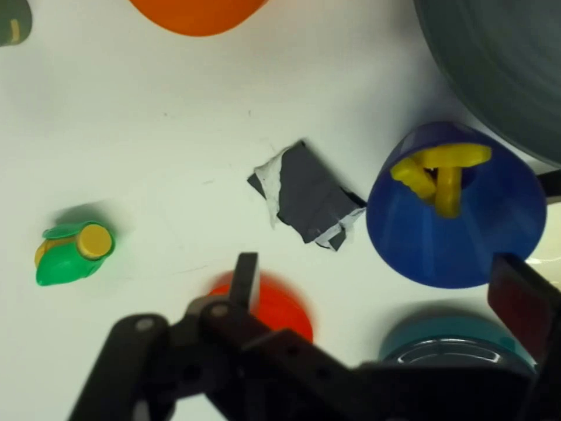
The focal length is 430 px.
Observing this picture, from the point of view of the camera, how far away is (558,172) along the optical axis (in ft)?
0.81

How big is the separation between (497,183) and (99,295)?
0.34m

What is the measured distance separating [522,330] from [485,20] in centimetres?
15.7

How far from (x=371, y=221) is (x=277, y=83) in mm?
111

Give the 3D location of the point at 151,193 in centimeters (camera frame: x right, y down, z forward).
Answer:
(-9.8, -1.3, 32.7)

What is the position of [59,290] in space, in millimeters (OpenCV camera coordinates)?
(-206, 75, 405)

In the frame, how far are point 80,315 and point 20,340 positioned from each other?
0.10 m

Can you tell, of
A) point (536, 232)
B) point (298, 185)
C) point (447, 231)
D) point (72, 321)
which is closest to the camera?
point (536, 232)

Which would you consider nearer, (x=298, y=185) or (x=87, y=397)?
(x=87, y=397)

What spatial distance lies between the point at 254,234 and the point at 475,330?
16.7 cm

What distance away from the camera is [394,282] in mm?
308

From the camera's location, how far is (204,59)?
0.27m

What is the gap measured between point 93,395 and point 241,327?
36 millimetres

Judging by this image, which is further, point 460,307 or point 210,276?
point 210,276

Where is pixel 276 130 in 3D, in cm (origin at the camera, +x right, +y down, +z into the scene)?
(-0.2, -5.2, 28.0)

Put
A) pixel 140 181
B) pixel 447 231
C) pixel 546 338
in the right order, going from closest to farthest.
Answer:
pixel 546 338 < pixel 447 231 < pixel 140 181

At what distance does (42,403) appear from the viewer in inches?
19.81

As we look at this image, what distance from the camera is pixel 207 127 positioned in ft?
0.96

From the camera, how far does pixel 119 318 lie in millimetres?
401

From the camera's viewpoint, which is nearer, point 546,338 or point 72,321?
point 546,338

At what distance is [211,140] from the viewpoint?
294mm

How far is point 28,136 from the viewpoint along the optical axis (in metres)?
0.33

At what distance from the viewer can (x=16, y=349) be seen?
46.6 centimetres
